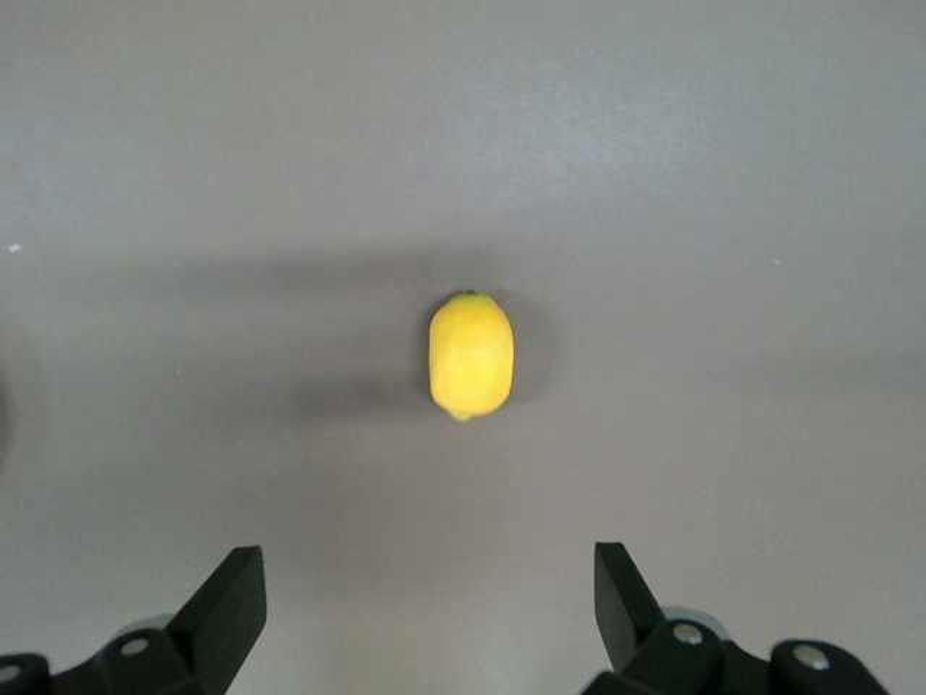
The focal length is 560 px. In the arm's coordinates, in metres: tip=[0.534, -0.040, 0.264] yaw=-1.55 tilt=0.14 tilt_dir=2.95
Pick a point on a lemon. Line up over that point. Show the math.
Lemon: pixel (470, 355)
Spot straight below the gripper: (456, 357)
Error right in the image ≈ 0.009 m
Error up in the image ≈ 0.001 m
Image right, in the arm's axes = (cos(yaw), sin(yaw)) = (cos(-1.55), sin(-1.55)) = (0.021, -1.000)
Image up, in the arm's axes = (-sin(yaw), cos(yaw)) = (1.000, 0.021)
Move = error right · image right + error up · image up = 0.009 · (0.021, -1.000) + 0.001 · (1.000, 0.021) = (0.001, -0.009) m
Goal = tip + move = (0.534, -0.040) + (0.001, -0.009) = (0.535, -0.049) m
Distance to move = √(0.001² + (-0.009)²) = 0.009 m
Lined up already (within 0.02 m)? 0.009 < 0.02, so yes
